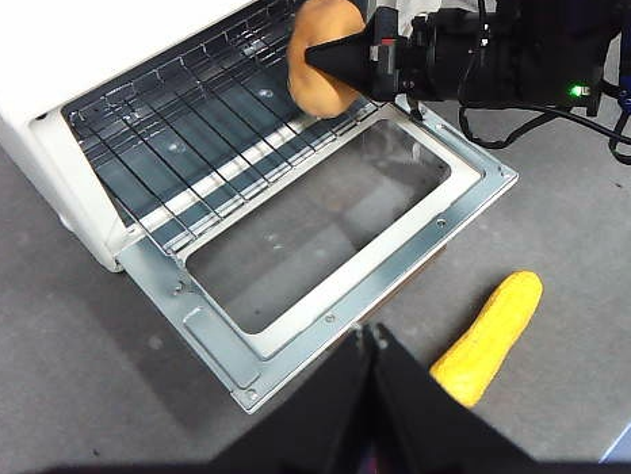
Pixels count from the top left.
Question: At which pixel can you see a rack, and how far away, in mm?
Answer: (x=199, y=125), 566 mm

Question: Estimate the distance between the camera and pixel (x=401, y=470). Tell me briefly.
Answer: Maybe 88 mm.

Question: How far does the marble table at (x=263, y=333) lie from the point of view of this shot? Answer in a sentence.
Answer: I can't find the marble table in this picture.

Question: How far is pixel (x=459, y=84) from me, looking through this camera? Answer in a sentence.
Answer: It's roughly 412 mm from the lens.

